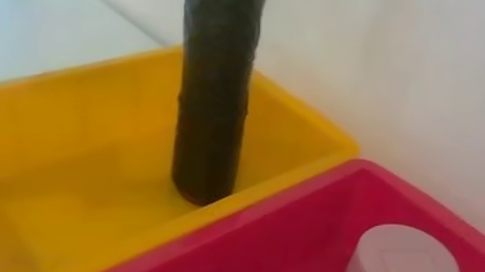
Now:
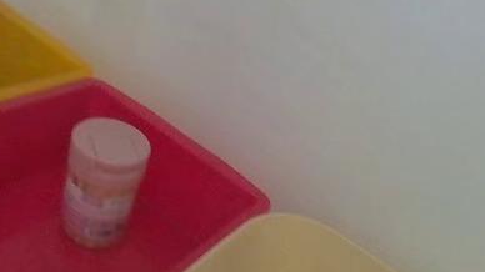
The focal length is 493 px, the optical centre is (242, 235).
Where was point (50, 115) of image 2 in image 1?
[312, 209]
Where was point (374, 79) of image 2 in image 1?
out of view
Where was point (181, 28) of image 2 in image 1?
[476, 88]
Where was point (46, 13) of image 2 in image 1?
[294, 74]
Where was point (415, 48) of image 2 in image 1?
out of view
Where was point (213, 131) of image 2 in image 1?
out of view
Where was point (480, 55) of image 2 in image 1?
out of view
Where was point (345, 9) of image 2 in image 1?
out of view
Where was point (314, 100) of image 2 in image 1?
out of view
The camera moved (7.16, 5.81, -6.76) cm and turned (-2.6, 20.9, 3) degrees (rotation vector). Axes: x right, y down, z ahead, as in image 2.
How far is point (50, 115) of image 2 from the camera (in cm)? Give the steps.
In image 1: (312, 209)
Lens distortion: small
Without the rotation = (312, 209) rotated by (2.6, -20.9, -3) degrees = (128, 187)
Parallax in x = 128 - 50 = 78 px
Pixels from centre = 128 - 242 = -114 px
Depth = (focal length * move right - pixels from centre * move ahead) / parallax = (493 * 7.16 - (-114) * (-6.76)) / 78 = (3529.88 - 770.64) / 78 = 2759.24 / 78 = 35.4 cm
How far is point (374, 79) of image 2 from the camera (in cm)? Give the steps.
In image 1: out of view, so can't triangulate
Depth by eye: about 33.9 cm
